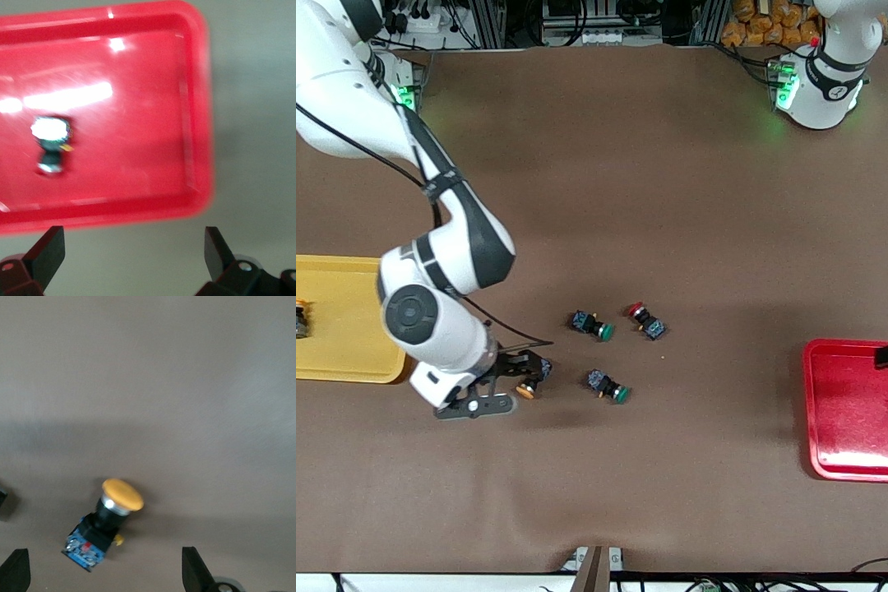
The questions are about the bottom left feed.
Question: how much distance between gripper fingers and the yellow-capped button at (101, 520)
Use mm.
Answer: about 57 millimeters

